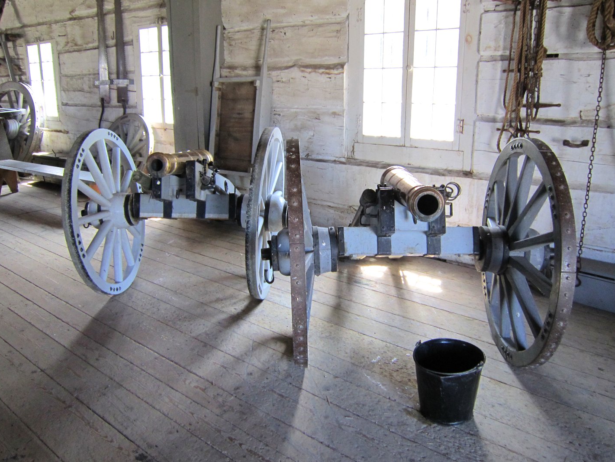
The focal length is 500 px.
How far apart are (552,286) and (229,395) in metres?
1.35

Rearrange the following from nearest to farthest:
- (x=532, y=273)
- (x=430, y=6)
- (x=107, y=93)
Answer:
1. (x=532, y=273)
2. (x=430, y=6)
3. (x=107, y=93)

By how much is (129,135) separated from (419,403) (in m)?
4.84

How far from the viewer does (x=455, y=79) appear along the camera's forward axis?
3.43m

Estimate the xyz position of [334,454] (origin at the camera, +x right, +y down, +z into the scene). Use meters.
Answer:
(0.09, 0.79, 1.77)

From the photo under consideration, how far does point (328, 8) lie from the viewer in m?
3.88

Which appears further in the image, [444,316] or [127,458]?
[444,316]

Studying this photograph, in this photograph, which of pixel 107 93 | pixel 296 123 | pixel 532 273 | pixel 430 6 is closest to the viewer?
pixel 532 273

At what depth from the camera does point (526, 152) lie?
7.03ft

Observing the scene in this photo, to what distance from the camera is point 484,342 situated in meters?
2.51

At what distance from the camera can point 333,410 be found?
2.01 m

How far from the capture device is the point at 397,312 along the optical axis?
113 inches

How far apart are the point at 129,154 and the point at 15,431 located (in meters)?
1.74

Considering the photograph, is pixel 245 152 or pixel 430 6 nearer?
pixel 430 6

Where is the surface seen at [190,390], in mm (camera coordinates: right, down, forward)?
(-506, 687, 2158)

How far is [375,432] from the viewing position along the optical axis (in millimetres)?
1879

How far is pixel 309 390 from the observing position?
7.03 ft

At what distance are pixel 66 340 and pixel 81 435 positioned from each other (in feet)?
2.75

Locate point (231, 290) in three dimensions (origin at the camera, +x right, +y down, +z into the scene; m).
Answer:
(-0.49, 0.38, 3.20)

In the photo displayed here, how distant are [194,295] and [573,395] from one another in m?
2.11

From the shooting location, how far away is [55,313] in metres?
2.89

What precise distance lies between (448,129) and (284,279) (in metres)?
1.55

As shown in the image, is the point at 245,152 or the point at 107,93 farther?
the point at 107,93
